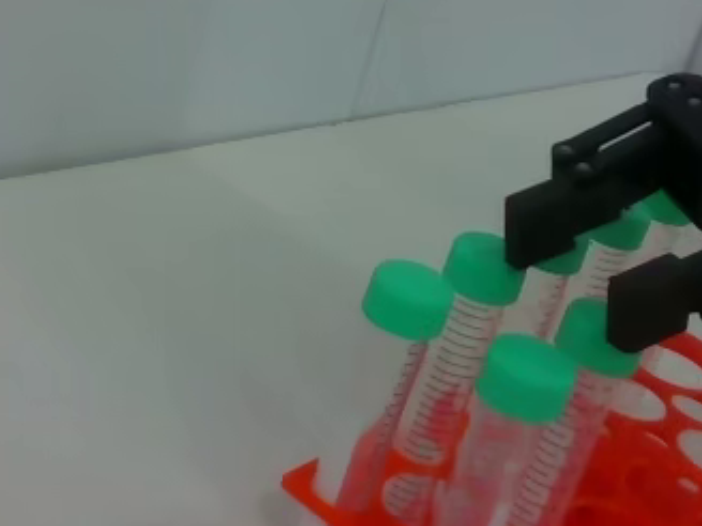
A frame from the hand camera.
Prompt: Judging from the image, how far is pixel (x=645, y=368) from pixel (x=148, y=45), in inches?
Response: 10.6 in

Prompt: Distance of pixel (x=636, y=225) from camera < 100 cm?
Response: Yes

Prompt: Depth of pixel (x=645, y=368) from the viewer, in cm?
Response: 47.3 cm

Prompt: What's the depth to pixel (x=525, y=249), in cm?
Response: 34.4 cm

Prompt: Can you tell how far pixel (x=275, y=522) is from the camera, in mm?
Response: 415 mm

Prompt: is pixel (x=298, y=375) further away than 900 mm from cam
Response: No

